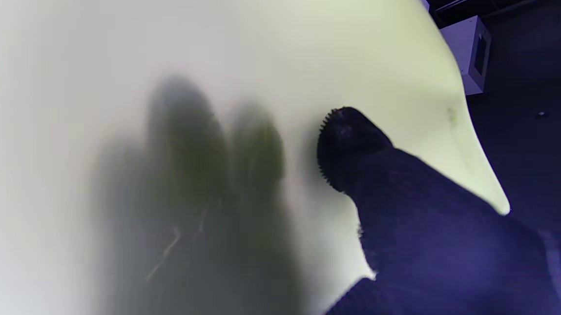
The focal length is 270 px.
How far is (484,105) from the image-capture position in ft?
6.79

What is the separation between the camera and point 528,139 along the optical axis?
1.85m

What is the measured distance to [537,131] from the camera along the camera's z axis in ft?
6.02

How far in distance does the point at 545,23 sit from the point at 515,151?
918mm

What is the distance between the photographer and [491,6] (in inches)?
84.61

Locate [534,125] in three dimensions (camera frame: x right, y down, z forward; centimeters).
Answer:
(168.9, -21.6, 185.2)

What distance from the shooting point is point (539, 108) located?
1.86 meters

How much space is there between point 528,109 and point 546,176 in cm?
46.3

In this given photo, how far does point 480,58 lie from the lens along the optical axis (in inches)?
83.34

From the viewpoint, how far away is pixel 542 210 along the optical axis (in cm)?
172.1

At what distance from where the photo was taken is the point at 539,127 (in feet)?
6.02

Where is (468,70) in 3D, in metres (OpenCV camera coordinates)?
(1.387, -0.639, 2.047)

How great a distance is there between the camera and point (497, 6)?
2131mm

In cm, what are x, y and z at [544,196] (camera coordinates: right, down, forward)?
(164.3, 24.5, 172.8)
